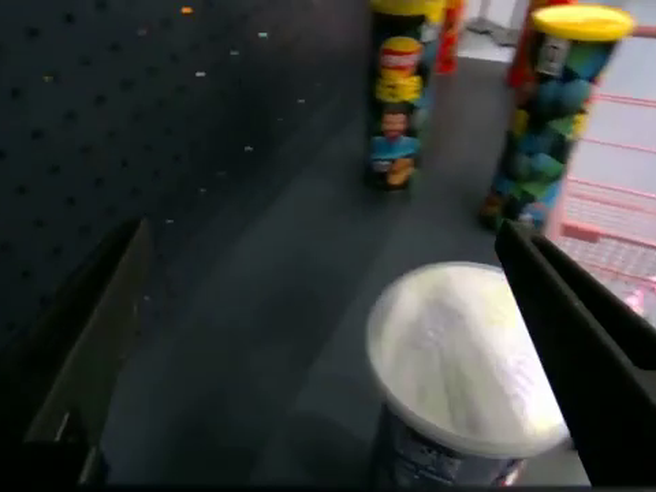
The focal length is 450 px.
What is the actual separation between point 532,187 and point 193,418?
37.3 centimetres

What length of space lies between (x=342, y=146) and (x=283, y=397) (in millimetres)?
403

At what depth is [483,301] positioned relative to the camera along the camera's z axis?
15.7cm

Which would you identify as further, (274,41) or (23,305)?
(274,41)

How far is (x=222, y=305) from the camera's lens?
0.442 metres

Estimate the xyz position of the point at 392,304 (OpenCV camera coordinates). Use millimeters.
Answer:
(22, 20, 157)

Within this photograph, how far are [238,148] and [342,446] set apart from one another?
0.316 metres

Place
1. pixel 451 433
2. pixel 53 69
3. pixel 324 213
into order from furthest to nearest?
1. pixel 324 213
2. pixel 53 69
3. pixel 451 433

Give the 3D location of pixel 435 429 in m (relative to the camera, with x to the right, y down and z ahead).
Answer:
(0.030, 0.052, 0.127)

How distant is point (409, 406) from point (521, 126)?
0.360 metres

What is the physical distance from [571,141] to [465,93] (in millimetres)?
375

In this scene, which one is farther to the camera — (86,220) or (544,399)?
(86,220)

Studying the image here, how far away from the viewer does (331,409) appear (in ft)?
1.163

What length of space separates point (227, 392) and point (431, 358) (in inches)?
10.64

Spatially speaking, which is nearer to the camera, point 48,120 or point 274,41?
point 48,120

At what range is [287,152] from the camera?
0.585 metres

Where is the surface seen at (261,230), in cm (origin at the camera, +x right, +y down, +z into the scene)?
(-8.1, -1.9, 53.0)

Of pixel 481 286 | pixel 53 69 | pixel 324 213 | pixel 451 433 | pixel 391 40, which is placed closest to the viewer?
pixel 451 433

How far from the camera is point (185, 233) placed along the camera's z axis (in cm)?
43.3

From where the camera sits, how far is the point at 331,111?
665 millimetres

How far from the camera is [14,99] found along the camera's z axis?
262mm

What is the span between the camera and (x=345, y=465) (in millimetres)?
322

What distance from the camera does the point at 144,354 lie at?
400mm
